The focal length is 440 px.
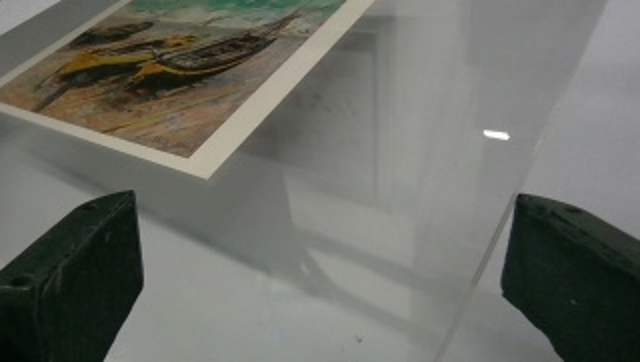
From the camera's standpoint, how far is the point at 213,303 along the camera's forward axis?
0.527 ft

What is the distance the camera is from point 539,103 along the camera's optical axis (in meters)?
0.160

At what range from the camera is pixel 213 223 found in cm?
18.1

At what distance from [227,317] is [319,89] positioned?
0.356 ft

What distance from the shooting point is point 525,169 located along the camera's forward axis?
0.489 feet

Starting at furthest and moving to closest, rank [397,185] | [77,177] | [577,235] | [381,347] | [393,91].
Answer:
[77,177] > [393,91] > [397,185] > [381,347] > [577,235]

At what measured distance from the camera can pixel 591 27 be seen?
0.170 meters

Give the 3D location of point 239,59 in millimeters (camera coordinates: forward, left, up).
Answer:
(168, 32, 48)

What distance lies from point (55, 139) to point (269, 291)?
195 millimetres

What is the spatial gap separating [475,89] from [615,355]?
12.0 centimetres

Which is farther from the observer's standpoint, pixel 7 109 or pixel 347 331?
pixel 7 109

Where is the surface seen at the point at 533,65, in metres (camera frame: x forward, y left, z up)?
(0.170, -0.079, 0.043)

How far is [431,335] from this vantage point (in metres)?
0.131

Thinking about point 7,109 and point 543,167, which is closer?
point 543,167

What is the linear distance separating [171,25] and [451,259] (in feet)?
0.560

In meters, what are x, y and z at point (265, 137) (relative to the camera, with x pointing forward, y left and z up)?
(0.198, 0.025, 0.020)

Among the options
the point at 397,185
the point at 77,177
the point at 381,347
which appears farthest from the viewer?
the point at 77,177

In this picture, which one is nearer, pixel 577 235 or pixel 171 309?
pixel 577 235

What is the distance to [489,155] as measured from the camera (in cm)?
15.6

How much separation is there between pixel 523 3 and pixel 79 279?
0.194m

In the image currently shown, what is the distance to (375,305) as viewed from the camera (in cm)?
14.1

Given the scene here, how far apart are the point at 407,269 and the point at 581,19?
118 millimetres

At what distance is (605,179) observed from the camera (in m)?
0.139
